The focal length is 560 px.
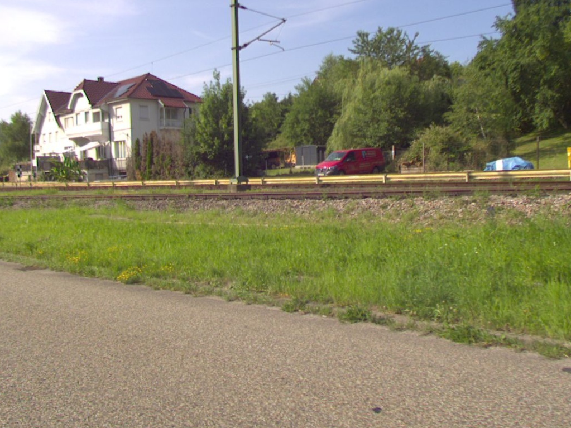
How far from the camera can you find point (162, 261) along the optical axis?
30.6ft

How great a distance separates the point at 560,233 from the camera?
8.97 m

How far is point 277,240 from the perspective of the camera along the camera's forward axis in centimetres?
1051

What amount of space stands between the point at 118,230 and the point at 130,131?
4658 cm

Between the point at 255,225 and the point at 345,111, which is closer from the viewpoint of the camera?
the point at 255,225

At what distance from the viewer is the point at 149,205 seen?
19.3 m

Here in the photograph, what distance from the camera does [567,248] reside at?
835 centimetres

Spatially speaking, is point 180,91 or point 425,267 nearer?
point 425,267

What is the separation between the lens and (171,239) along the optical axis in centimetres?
1147

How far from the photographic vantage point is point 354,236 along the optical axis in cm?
998

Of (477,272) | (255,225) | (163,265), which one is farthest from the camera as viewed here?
(255,225)

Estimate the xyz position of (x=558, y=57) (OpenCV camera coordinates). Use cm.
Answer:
(2002, -1116, 4137)

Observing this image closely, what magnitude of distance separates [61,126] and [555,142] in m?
55.7

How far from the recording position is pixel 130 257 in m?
10.0

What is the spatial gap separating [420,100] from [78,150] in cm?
4342

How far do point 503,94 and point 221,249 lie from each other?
102 ft

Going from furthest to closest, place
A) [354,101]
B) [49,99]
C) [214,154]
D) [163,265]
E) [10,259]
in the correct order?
[49,99], [354,101], [214,154], [10,259], [163,265]

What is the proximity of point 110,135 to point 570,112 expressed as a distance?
44.5 meters

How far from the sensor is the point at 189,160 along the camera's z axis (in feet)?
138

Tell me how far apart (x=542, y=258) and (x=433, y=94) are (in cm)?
3713

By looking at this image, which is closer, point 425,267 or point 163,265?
point 425,267

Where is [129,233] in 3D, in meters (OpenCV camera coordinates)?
(-3.75, 0.46, 13.24)

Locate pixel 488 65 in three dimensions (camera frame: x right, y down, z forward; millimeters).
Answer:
(15456, -11130, 42975)
